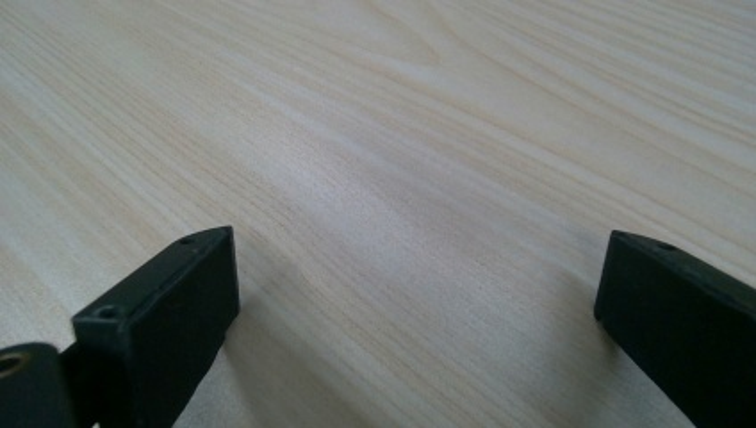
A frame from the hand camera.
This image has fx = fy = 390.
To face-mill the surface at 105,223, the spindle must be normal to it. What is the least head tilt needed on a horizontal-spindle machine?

90°.

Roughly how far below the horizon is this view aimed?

63°.

